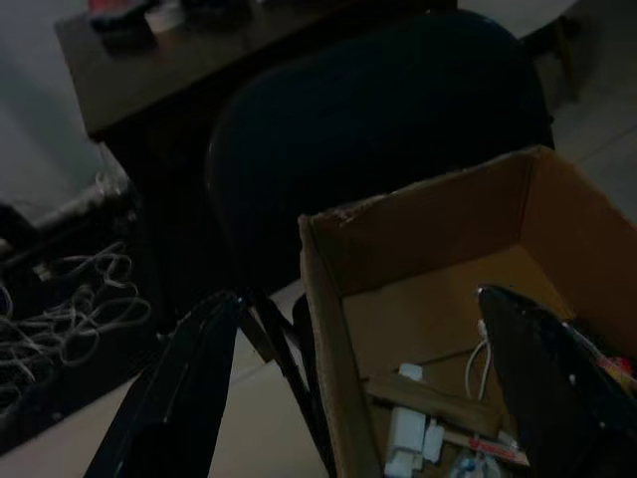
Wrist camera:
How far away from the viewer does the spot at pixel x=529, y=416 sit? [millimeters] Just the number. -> 84
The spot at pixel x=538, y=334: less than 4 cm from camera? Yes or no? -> no
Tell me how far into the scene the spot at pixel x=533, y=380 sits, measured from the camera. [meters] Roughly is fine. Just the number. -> 0.08
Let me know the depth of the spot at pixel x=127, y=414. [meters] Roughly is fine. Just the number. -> 0.07
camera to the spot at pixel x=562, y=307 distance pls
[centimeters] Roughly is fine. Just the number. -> 50
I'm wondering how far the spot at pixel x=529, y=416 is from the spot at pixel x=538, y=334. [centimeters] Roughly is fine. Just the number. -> 2
